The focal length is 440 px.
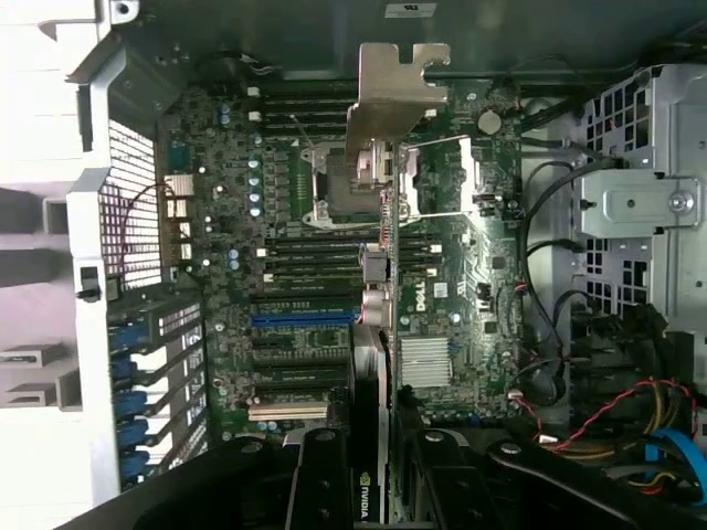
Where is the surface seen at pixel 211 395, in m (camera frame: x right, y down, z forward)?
(-0.128, 0.114, 0.392)

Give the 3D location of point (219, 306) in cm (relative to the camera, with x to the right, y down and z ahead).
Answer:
(-11.8, 3.2, 38.6)

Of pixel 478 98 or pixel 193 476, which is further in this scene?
pixel 478 98

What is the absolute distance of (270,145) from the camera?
376 mm

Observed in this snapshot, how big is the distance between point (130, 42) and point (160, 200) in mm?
126

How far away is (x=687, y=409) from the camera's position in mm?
310

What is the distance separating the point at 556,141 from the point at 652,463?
0.886 ft

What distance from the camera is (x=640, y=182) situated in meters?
0.305

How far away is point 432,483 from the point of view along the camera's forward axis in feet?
0.274

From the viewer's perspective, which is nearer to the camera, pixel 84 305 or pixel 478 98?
pixel 84 305

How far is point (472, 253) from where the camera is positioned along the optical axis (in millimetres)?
387

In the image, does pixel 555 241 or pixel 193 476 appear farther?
pixel 555 241

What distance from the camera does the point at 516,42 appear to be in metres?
0.313

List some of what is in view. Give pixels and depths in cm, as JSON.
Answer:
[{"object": "motherboard", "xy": [299, 254], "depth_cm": 38.1}]

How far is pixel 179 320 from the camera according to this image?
0.328 meters

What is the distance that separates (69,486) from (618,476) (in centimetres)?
47.1

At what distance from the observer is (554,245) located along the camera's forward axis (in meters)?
0.401

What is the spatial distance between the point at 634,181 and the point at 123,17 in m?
0.337
